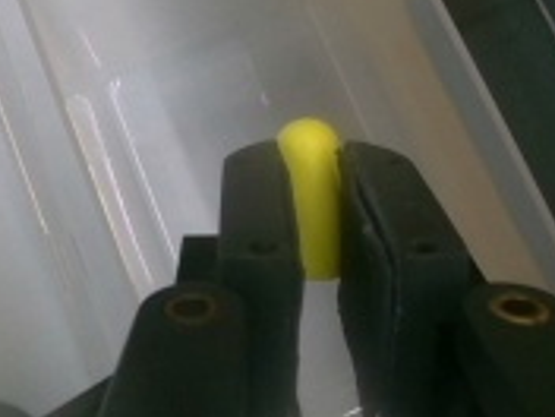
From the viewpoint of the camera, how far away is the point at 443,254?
2.78 inches

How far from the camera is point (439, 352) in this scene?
74 mm

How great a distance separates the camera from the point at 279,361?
76 millimetres

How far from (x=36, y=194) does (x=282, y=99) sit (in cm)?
8.2

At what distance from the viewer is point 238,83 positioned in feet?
0.715

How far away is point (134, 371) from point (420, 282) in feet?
0.098

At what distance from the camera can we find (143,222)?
0.210 m

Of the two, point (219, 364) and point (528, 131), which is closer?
point (219, 364)

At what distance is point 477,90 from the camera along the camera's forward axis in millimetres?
120

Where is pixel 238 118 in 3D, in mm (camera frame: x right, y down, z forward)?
(-13, -29, 216)

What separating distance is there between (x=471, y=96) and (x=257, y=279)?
6.8 centimetres

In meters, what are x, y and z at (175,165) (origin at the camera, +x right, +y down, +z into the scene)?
(-0.032, -0.014, 0.213)

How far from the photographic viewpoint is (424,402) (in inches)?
2.97

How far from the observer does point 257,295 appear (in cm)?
7.5

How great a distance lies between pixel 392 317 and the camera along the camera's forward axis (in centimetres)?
7.3

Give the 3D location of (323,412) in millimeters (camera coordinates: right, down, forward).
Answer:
(13, 59, 206)

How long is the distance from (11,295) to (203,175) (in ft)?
0.222
